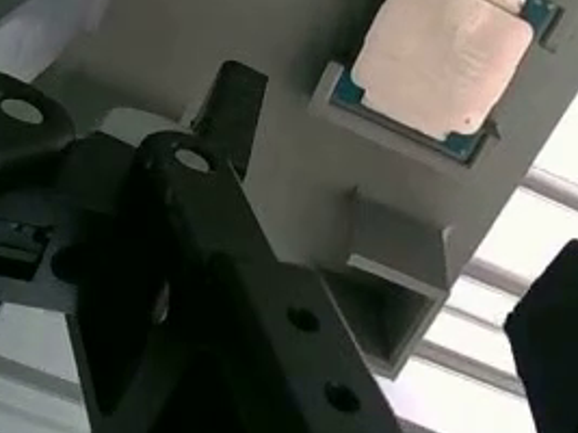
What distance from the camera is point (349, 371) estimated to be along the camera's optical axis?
0.081 metres

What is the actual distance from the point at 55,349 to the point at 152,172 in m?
0.244

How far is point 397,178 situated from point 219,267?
0.638ft

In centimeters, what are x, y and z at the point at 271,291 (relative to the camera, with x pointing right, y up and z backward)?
(-0.2, -0.8, -8.8)

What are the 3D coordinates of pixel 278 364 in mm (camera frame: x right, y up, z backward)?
(-1, -13, -78)

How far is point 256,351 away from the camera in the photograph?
0.080 m

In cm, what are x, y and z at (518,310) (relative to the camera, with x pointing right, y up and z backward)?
(4.2, -1.7, -15.2)

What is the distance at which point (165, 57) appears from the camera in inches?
10.48

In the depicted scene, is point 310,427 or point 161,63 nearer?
point 310,427

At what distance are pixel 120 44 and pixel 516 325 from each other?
16.3cm

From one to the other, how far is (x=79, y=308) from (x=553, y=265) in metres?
0.083

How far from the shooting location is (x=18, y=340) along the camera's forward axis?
333 mm

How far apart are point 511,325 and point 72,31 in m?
0.150

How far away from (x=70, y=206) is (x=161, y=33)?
0.170 m

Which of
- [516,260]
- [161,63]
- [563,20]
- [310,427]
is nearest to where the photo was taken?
[310,427]

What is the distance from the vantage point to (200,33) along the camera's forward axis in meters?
0.262

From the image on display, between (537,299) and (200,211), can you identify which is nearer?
(200,211)

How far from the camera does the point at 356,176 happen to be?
0.280 meters

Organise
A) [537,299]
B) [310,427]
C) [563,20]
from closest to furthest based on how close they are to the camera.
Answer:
[310,427]
[537,299]
[563,20]

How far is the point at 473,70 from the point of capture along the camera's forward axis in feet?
0.801

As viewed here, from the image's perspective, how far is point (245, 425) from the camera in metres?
0.079

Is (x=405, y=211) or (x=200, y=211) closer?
(x=200, y=211)

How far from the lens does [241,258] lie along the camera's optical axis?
94 millimetres
